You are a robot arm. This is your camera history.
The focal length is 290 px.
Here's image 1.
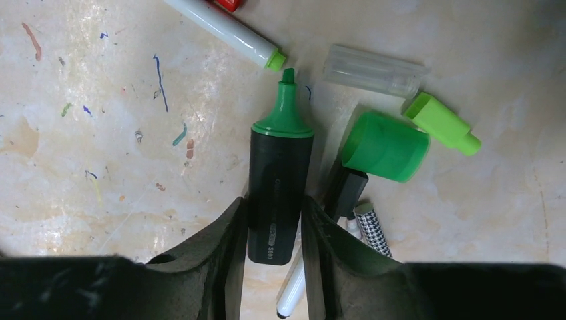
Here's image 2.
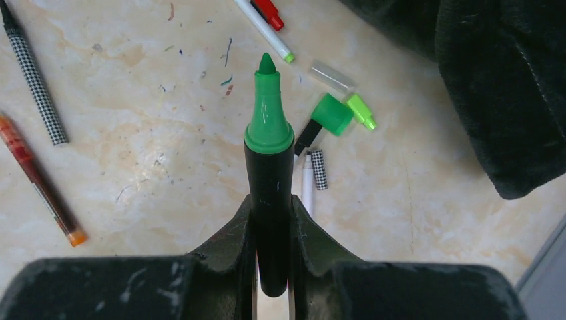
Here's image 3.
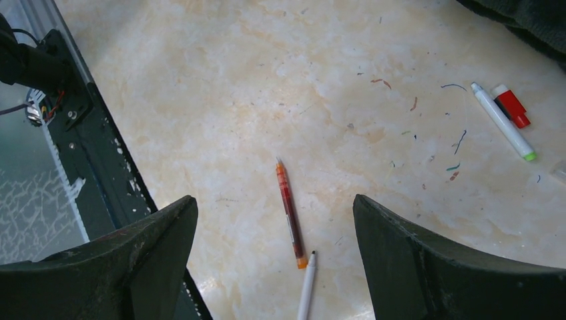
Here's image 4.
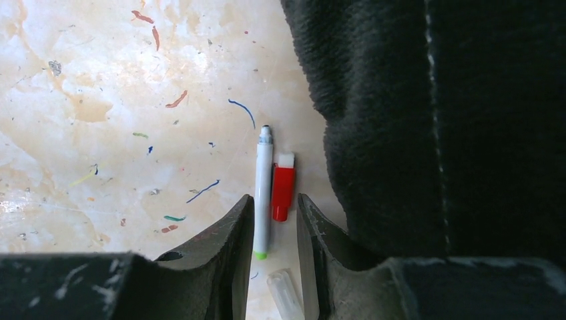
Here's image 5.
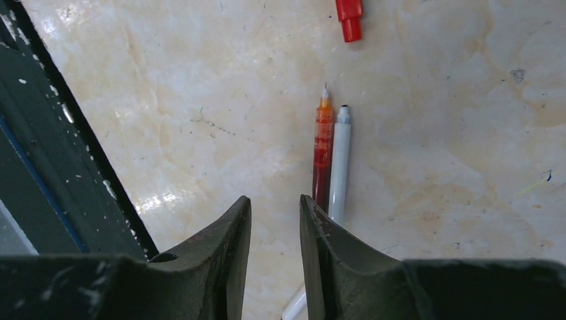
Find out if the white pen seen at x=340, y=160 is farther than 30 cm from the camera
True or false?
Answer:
False.
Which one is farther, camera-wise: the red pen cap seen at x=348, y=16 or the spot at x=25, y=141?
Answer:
The spot at x=25, y=141.
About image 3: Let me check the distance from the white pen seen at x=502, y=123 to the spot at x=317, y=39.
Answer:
20.5 cm.
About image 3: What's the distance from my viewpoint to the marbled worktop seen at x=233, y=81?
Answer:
37.0 cm.
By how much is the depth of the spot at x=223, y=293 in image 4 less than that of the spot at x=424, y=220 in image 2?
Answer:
21.0 cm.
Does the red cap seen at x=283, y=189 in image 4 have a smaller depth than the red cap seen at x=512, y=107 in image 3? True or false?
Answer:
True.
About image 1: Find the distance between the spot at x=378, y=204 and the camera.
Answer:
15.1 cm.
